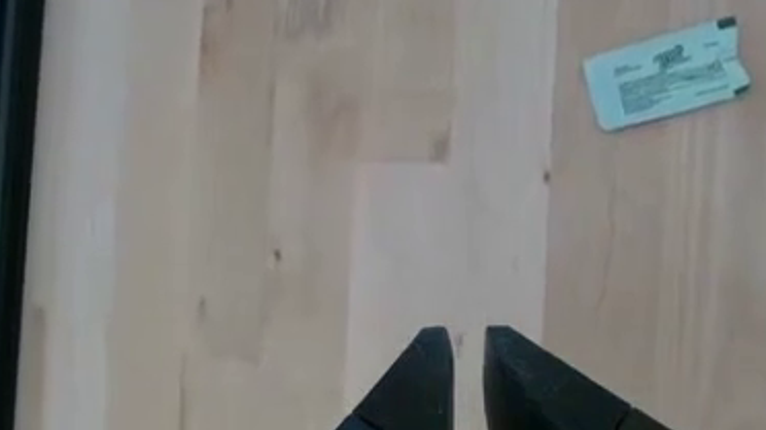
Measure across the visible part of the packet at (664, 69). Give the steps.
Real span ≈ 3.5 cm
Edge pixels: (655, 36), (678, 115)
Span in the image = √((678 − 655)² + (115 − 36)²) = 82 px
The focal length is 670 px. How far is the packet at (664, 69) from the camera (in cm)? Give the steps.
Depth = focal length × real span ÷ span in the image = 670 × 3.5 ÷ 82 = 28.6 cm
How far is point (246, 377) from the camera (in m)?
0.340
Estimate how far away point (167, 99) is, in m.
0.362
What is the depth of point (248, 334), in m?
0.341
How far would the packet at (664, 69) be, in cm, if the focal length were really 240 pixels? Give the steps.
Depth = focal length × real span ÷ span in the image = 240 × 3.5 ÷ 82 = 10.2 cm
